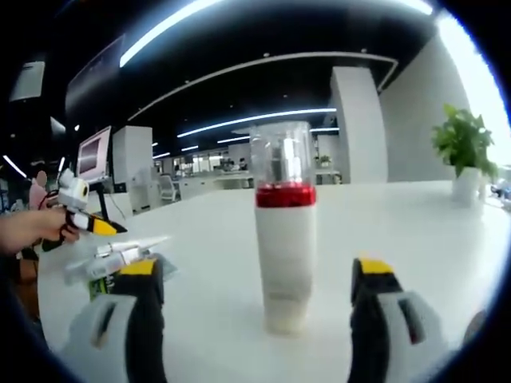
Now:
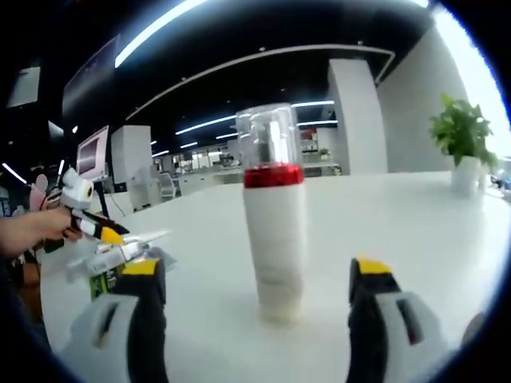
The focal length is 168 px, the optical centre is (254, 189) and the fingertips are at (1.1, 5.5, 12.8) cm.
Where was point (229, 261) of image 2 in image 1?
[232, 270]
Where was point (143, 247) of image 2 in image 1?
[143, 253]
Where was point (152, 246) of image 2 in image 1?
[152, 252]
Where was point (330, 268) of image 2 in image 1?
[335, 279]
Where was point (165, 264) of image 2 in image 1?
[165, 269]
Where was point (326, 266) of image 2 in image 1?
[332, 277]
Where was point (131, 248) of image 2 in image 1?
[131, 254]
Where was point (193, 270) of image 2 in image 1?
[194, 279]
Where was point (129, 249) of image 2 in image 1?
[130, 255]
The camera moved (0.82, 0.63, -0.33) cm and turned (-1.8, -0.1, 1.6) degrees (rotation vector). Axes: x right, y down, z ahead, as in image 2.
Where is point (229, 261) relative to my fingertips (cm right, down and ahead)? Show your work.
In image 1: (232, 270)
Lens distortion: small
Without the rotation = (232, 270) rotated by (1.8, 0.1, -1.6) degrees = (235, 264)
Shift in x = 235 − 229 = 6 px, too small to triangulate
Depth by eye ≈ 23.3 cm
Right of the camera ≈ -3.7 cm
Down from the camera ≈ 10.7 cm
Offset = (right, down, depth) − fingertips = (-3.7, 10.7, 23.3) − (1.1, 5.5, 12.8) = (-4.8, 5.2, 10.5) cm
Between the fingers? no
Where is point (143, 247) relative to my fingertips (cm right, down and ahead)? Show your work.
In image 1: (143, 253)
Lens distortion: too large to triangulate
Depth by eye ≈ 24.5 cm
Right of the camera ≈ -20.4 cm
Down from the camera ≈ 10.7 cm
Offset = (right, down, depth) − fingertips = (-20.4, 10.7, 24.5) − (1.1, 5.5, 12.8) = (-21.5, 5.2, 11.7) cm
Between the fingers? no
